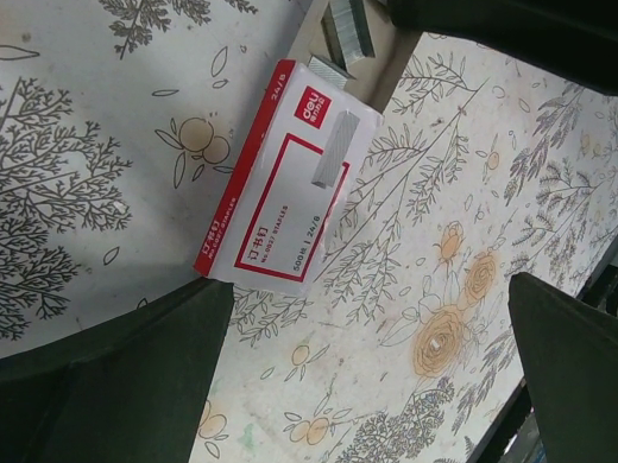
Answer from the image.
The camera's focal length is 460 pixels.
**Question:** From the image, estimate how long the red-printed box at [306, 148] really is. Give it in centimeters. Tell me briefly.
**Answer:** The maximum extent of the red-printed box at [306, 148] is roughly 6.7 cm.

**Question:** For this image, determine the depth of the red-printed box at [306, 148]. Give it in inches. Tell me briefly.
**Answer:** The estimated depth of the red-printed box at [306, 148] from the camera is 5.6 in.

